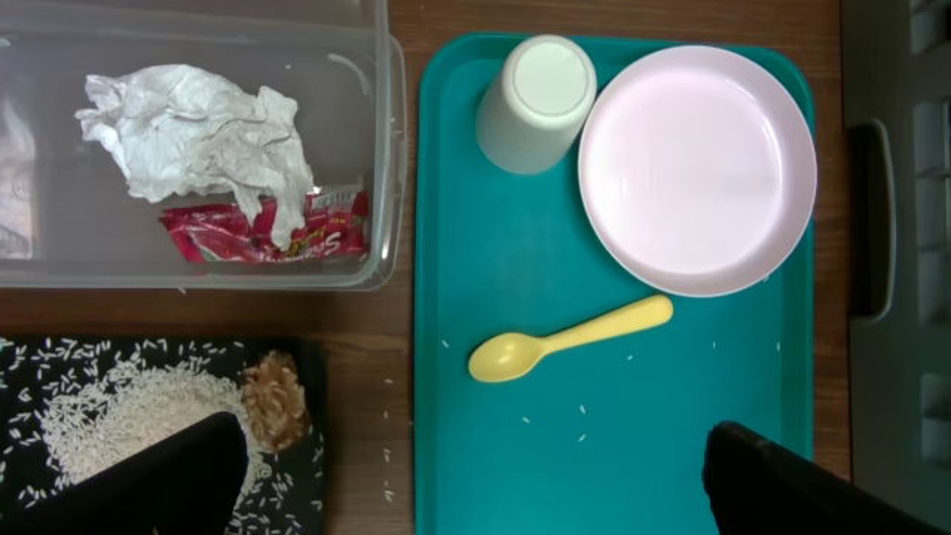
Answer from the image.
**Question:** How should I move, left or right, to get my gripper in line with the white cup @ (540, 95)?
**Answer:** right

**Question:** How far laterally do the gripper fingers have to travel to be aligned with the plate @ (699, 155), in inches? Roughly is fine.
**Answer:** 7 inches right

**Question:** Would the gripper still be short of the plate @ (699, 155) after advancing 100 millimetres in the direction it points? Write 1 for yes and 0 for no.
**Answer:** 1

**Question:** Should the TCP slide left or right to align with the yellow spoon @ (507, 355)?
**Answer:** right

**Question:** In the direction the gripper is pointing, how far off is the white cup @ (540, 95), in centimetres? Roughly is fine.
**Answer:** 22 centimetres

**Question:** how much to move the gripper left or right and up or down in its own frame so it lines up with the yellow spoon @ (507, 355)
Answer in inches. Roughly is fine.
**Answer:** 1 inch right, then 5 inches down

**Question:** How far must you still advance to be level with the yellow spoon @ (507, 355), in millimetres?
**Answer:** 216 millimetres

